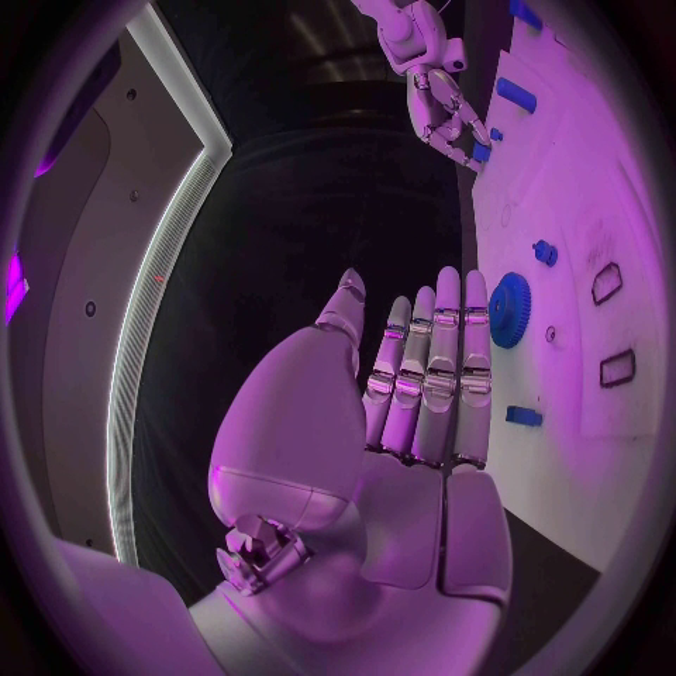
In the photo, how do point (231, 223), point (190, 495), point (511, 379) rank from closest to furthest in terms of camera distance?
point (511, 379)
point (190, 495)
point (231, 223)

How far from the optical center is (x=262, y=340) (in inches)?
27.08

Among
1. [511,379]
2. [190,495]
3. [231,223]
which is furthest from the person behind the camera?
[231,223]

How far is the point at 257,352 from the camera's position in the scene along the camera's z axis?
685 mm

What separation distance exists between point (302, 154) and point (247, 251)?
519 mm

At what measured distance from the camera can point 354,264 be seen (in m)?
0.657

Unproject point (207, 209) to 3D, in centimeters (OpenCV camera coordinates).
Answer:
(-89.7, -69.3, 97.7)

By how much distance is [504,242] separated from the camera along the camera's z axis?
0.565 ft

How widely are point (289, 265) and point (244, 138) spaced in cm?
124.0

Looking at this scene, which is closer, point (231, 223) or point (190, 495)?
point (190, 495)

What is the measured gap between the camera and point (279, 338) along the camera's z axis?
26.41 inches

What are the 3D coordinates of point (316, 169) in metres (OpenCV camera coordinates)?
(-0.126, -0.651, 0.781)

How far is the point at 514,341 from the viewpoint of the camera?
5.45 inches

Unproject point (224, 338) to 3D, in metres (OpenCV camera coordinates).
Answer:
(-0.505, -0.001, 0.732)

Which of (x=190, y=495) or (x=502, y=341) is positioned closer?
(x=502, y=341)

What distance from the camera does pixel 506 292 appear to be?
5.71 inches

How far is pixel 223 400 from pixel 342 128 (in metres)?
1.218

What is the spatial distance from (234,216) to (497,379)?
1.190 m

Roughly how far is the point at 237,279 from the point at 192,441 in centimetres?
64.9

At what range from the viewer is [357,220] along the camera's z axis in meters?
0.683

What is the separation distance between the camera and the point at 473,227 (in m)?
0.273

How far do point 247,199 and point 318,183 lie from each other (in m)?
0.439
